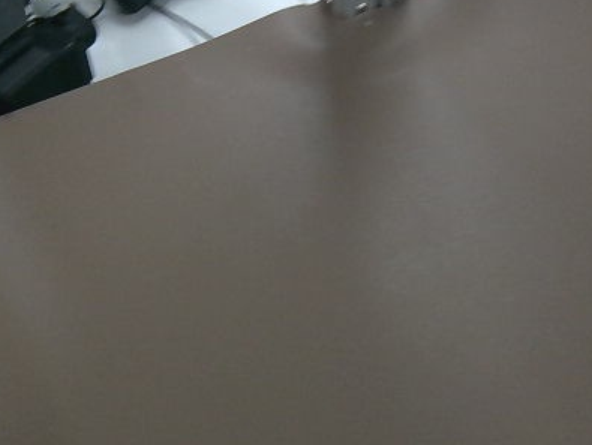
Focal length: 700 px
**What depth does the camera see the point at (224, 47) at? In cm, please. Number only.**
51.9

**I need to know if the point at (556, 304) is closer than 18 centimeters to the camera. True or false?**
false

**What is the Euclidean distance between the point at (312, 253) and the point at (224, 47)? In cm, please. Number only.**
18.7

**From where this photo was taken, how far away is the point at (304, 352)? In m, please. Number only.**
0.396

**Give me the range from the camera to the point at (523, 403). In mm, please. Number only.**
378

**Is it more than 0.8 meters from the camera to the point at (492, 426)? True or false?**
false

